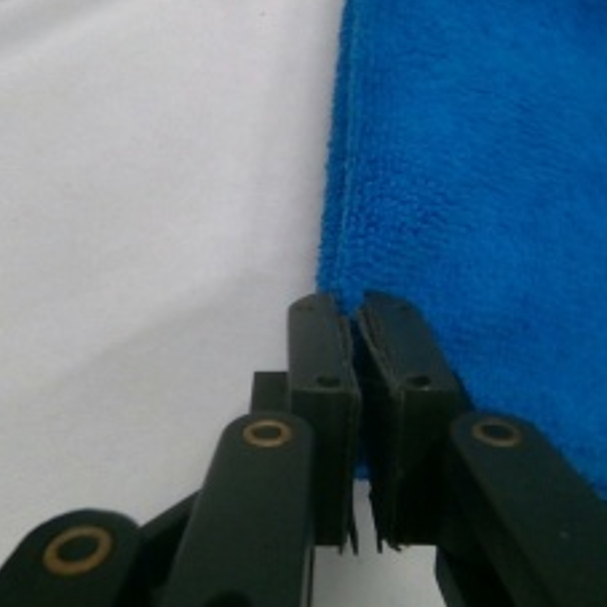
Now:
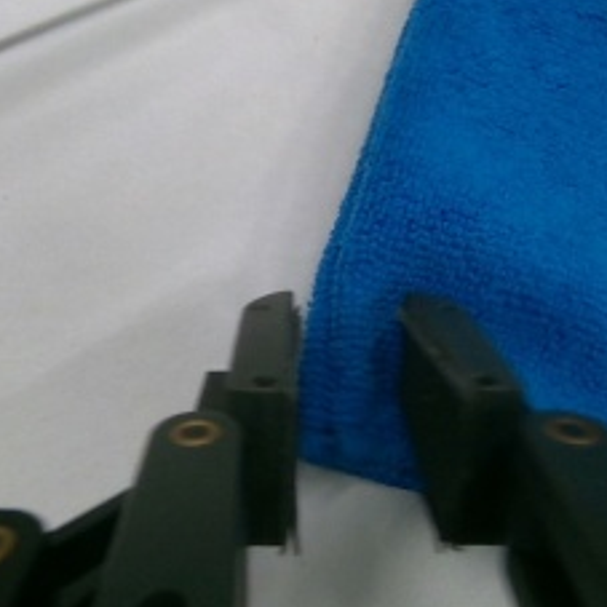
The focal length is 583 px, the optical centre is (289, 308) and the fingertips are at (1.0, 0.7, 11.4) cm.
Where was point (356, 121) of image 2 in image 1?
[319, 111]
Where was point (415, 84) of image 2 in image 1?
[378, 74]
